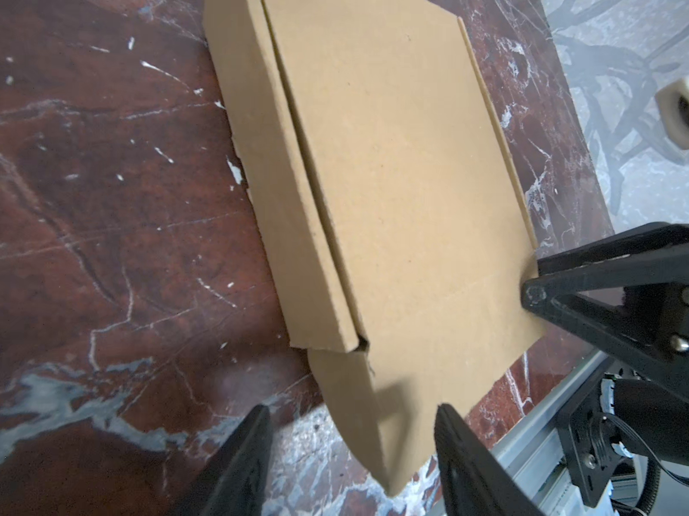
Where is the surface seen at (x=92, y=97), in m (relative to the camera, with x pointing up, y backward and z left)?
(0.058, -0.114, 0.096)

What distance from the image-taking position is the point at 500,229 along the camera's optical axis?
16.2 centimetres

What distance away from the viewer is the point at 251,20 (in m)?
0.102

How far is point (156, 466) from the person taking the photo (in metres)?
0.101

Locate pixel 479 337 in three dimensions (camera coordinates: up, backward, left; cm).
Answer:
(-3.5, -13.4, -6.4)

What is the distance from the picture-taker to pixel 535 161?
341 millimetres

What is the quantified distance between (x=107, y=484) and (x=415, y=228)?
134mm

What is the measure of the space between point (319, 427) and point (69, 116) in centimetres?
15.3

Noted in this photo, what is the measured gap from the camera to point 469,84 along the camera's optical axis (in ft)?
0.579

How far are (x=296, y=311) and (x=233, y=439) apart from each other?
0.050 m

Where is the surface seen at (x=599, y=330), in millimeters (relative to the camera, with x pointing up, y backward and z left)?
(-35, -143, -129)

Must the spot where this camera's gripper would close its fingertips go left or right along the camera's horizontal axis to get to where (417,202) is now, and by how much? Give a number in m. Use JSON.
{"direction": "right", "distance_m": 0.029}

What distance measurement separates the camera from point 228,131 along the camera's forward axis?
140mm

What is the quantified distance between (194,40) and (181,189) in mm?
73

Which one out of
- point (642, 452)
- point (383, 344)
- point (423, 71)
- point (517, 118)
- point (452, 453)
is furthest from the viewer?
point (517, 118)

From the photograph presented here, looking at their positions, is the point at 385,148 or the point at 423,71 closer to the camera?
the point at 385,148

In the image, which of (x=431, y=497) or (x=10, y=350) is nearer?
(x=10, y=350)

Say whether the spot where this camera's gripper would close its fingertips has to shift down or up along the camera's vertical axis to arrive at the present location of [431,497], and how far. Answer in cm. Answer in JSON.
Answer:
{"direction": "down", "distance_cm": 7.4}

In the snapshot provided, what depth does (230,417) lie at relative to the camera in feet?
0.381

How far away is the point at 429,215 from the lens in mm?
129

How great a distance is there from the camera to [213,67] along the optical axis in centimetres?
14.3

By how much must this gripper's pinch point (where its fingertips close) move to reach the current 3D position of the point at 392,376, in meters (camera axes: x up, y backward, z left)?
(0.011, -0.005, -0.014)

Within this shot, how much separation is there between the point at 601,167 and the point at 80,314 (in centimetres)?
71.2

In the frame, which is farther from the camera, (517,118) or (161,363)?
(517,118)

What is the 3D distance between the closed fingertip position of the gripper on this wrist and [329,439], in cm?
5.0

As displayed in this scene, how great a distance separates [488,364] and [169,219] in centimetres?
15.3

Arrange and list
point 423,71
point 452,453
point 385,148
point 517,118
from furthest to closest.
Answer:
point 517,118
point 423,71
point 385,148
point 452,453
